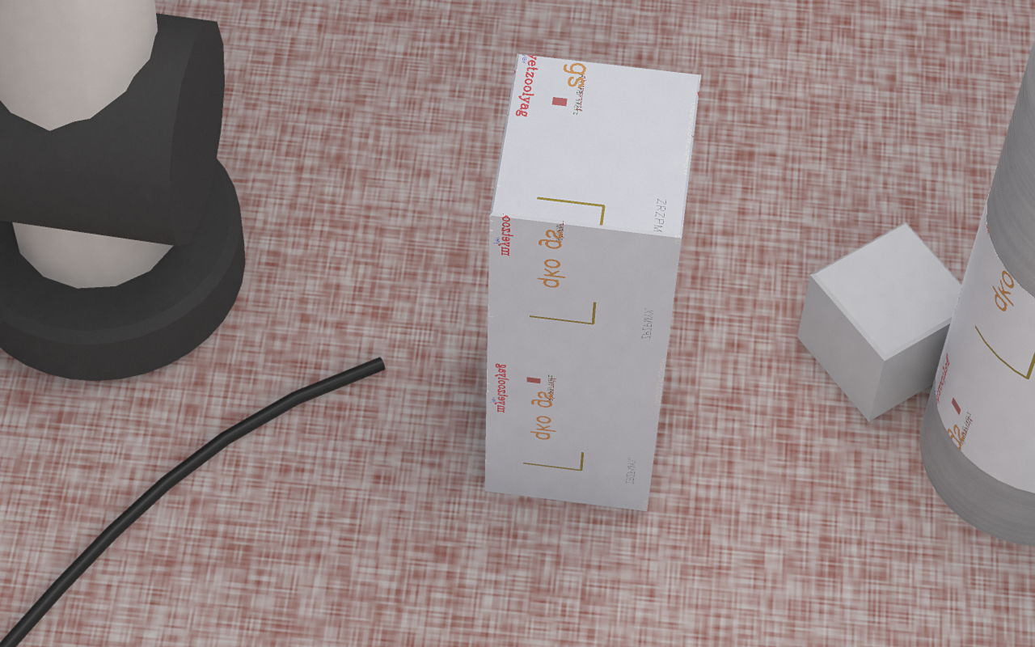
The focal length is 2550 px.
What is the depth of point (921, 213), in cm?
108.7
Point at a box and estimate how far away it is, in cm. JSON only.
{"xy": [584, 276], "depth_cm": 87.4}
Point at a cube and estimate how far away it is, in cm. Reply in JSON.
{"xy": [880, 319], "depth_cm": 99.8}
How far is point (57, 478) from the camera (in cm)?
100.7
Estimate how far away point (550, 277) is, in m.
0.878
